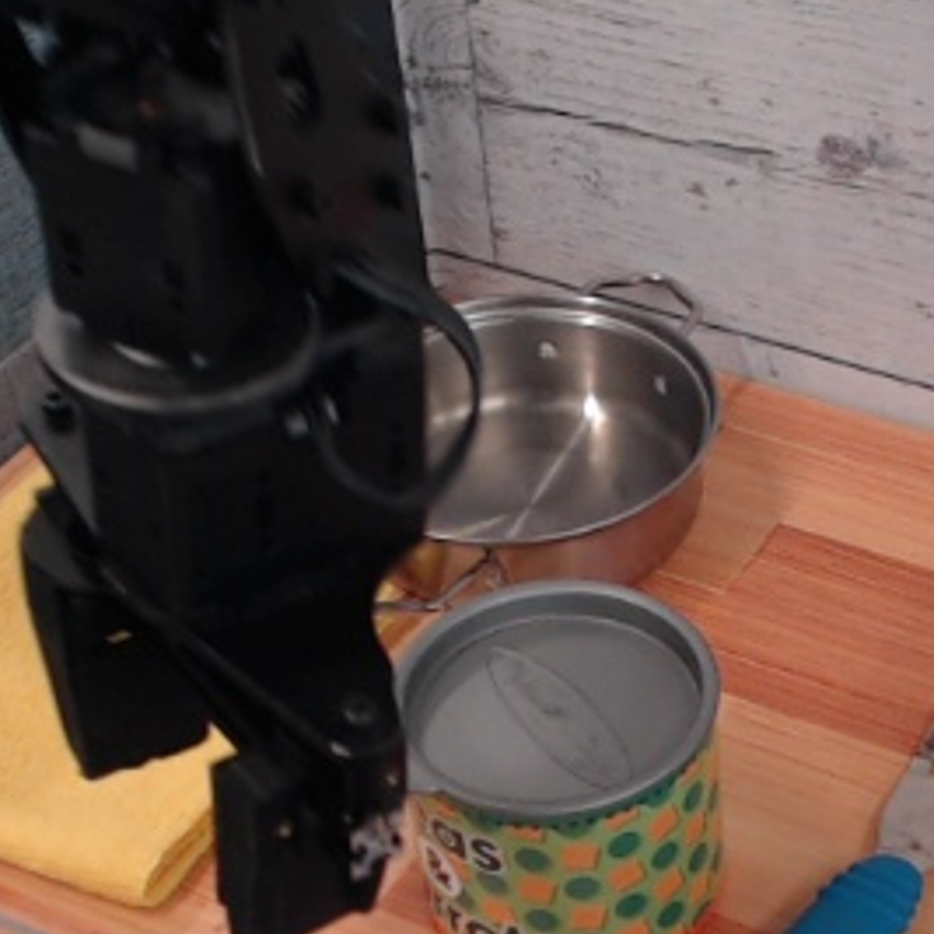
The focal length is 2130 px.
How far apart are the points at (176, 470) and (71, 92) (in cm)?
5.4
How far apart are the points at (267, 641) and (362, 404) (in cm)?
3.9
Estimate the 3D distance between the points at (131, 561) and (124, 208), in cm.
6.6
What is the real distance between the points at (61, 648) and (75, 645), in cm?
0.2
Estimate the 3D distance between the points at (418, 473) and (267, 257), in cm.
5.3
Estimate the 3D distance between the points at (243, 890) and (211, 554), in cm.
5.8
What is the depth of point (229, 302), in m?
0.297
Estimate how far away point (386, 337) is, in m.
0.323
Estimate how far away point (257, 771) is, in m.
0.329
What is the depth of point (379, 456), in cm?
33.7
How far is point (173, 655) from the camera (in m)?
0.357
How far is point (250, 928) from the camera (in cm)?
35.6
